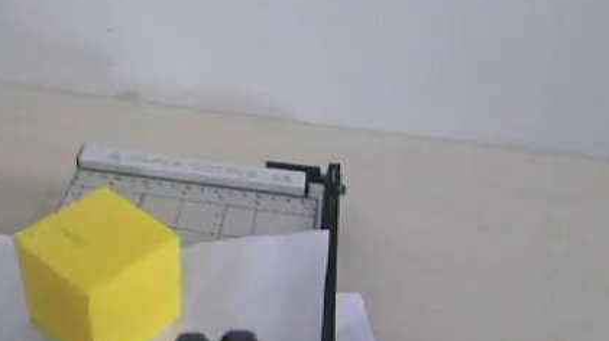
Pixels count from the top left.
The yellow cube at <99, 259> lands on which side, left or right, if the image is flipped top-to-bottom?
Left
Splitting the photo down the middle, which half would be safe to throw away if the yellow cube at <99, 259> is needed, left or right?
Right
